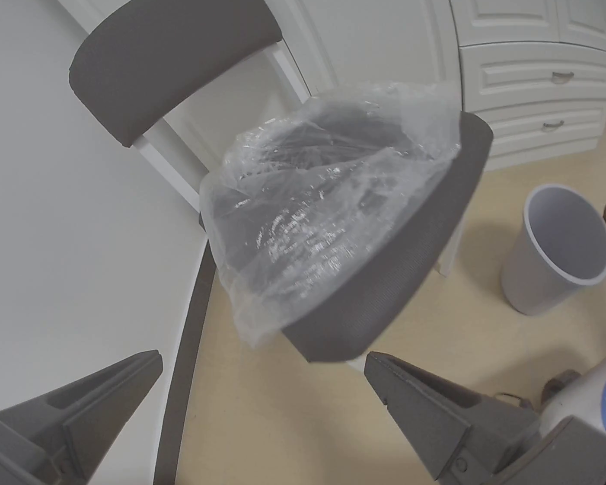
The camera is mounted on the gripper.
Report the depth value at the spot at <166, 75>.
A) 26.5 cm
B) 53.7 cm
A) 26.5 cm
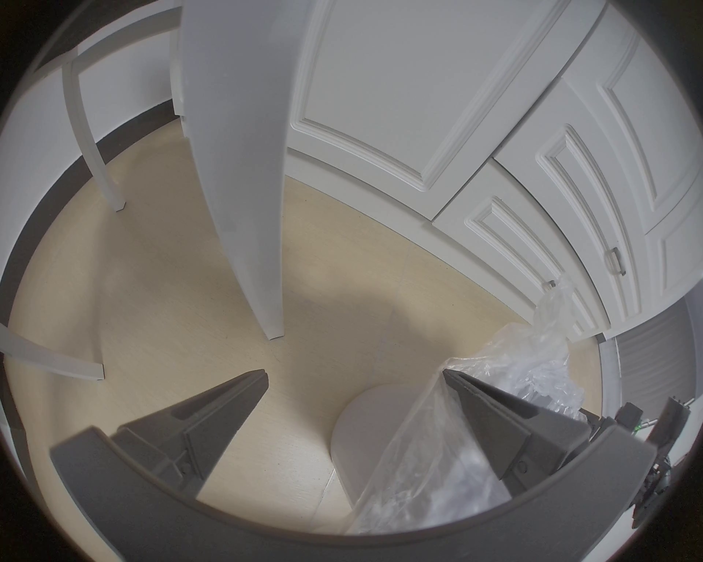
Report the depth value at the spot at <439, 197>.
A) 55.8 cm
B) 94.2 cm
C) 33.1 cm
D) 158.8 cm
C) 33.1 cm
